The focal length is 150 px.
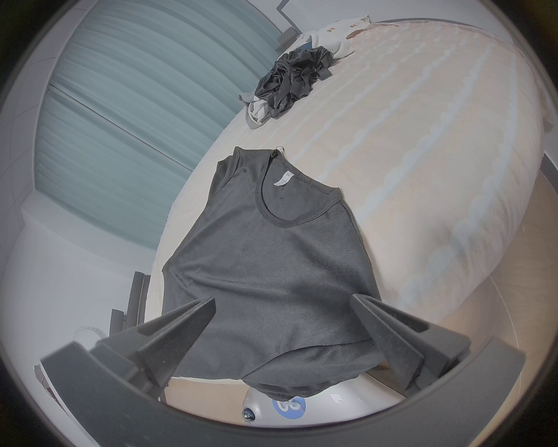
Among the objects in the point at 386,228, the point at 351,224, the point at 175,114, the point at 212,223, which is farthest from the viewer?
the point at 175,114

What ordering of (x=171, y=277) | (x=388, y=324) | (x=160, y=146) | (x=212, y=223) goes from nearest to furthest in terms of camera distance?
(x=388, y=324) → (x=212, y=223) → (x=171, y=277) → (x=160, y=146)

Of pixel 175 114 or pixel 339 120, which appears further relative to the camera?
pixel 175 114

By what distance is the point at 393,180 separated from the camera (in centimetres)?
11.9

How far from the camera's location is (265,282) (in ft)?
0.561

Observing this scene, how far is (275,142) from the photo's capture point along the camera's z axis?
0.316 metres

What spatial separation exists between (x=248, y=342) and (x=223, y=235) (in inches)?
7.81

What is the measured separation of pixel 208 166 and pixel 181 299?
26.78 inches

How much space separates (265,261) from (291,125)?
0.968 ft

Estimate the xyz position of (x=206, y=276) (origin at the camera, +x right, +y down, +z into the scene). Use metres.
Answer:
(-0.143, 0.103, 0.270)

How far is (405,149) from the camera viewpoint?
11.9cm

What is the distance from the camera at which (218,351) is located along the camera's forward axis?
170 mm

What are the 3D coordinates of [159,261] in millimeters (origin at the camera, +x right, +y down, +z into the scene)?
(-754, 237, 775)

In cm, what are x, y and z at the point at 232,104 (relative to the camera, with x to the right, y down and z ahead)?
(-45.4, -115.5, 119.5)

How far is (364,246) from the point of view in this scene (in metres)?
0.120

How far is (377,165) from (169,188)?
205.9 cm

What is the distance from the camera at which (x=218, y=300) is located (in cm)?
21.5

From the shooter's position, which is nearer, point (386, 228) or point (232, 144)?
point (386, 228)

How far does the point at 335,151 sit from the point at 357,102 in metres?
0.120

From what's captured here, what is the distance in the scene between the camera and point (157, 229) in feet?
6.237

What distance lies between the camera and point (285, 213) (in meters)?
0.201

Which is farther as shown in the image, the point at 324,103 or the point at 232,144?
the point at 232,144

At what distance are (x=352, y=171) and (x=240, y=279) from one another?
201 millimetres
